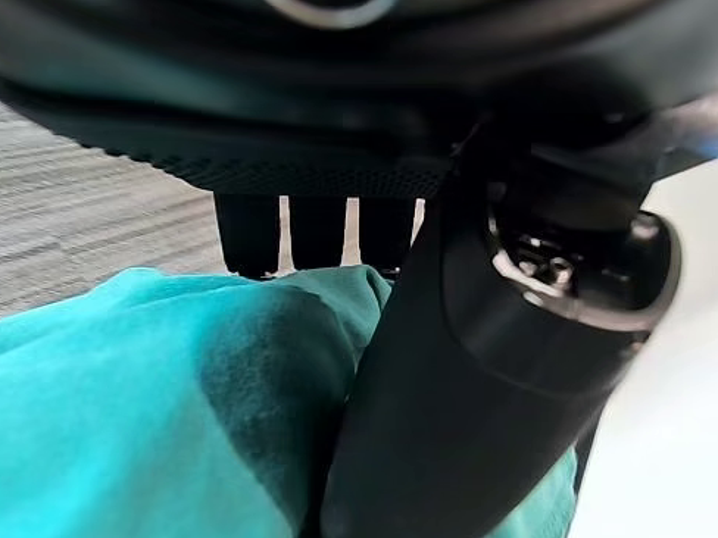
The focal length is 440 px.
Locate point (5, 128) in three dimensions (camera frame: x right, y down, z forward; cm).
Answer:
(-67.1, -26.6, 86.0)

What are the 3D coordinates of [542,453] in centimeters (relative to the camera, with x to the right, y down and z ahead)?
(2.6, 2.6, 6.3)

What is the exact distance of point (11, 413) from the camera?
0.077 metres

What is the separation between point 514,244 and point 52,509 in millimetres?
79

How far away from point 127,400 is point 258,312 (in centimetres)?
2.7

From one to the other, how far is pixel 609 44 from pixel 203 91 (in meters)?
0.045

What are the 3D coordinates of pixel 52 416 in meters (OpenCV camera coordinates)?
(-0.053, 0.026, 0.077)

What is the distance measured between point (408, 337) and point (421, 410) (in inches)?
0.42

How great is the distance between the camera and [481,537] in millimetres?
75

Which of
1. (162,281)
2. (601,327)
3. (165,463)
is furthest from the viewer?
(162,281)

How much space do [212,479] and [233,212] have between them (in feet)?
0.211

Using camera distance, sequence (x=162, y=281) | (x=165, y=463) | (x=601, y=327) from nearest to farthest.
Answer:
(x=601, y=327), (x=165, y=463), (x=162, y=281)

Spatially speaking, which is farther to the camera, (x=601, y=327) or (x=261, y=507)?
(x=261, y=507)

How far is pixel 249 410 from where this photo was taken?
0.245 feet

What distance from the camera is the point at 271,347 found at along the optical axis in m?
0.076

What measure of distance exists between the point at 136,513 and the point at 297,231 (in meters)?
0.082

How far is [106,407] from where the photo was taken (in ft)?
0.251

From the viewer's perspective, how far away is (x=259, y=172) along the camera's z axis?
7.5 cm

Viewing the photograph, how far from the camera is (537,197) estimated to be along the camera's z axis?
58 millimetres

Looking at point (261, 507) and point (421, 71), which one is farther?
point (261, 507)

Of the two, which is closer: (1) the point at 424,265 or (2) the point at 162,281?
(1) the point at 424,265

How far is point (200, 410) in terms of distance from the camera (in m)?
0.075

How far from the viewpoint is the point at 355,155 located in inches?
2.64
